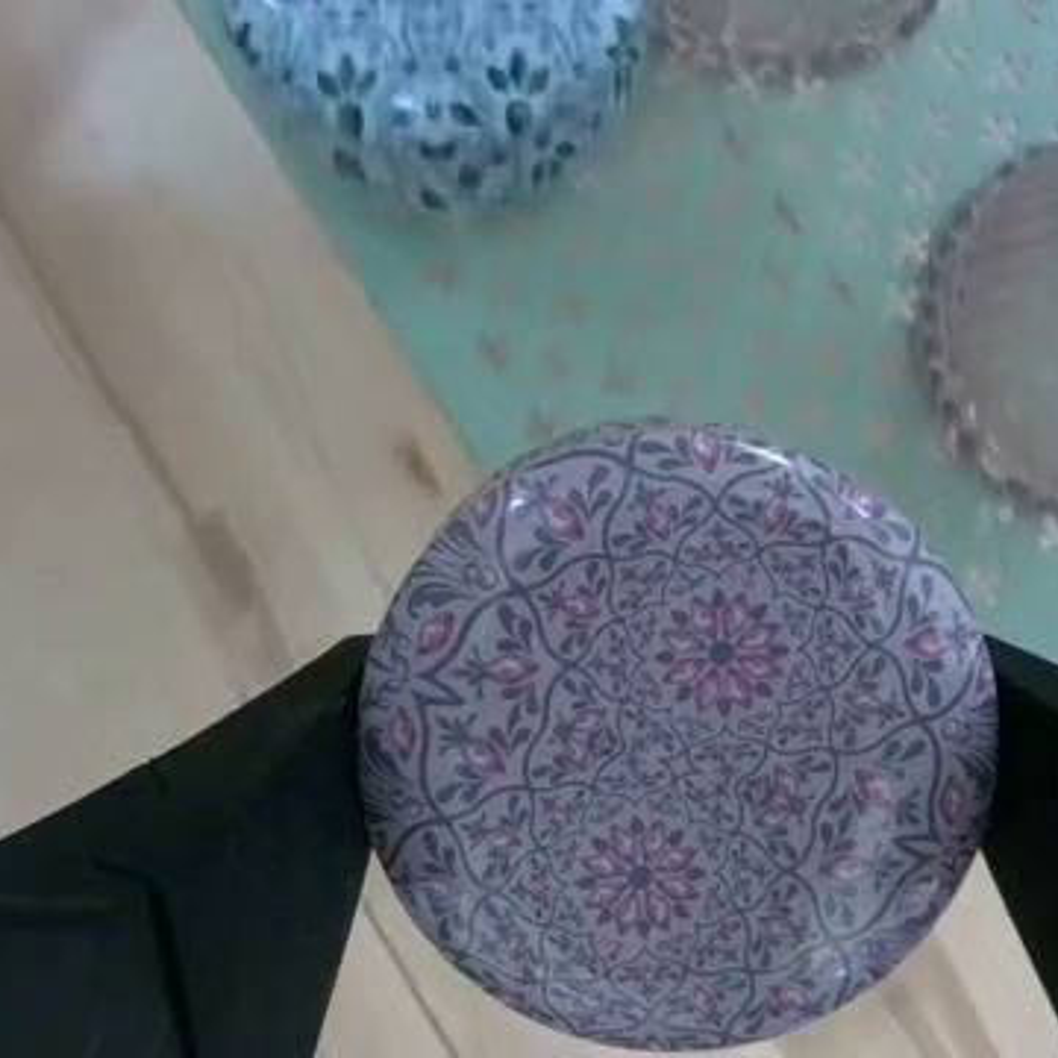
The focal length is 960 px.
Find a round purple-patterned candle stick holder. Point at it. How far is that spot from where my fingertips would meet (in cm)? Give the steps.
Where the fingertips would meet: at (689, 688), depth ≈ 10.9 cm
Round purple-patterned candle stick holder: at (680, 709), depth ≈ 8.8 cm
Forward = object depth − fingertip depth = 8.8 − 10.9 = -2.1 cm
Right of the fingertips ≈ -0.3 cm
Down from the fingertips ≈ -0.2 cm
Straight-line distance = √(forward² + right² + down²) = √((-2.1)² + (-0.3)² + (-0.2)²) = 2.1 cm
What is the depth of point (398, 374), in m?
0.305
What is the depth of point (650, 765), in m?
0.088
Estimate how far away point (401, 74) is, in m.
0.130
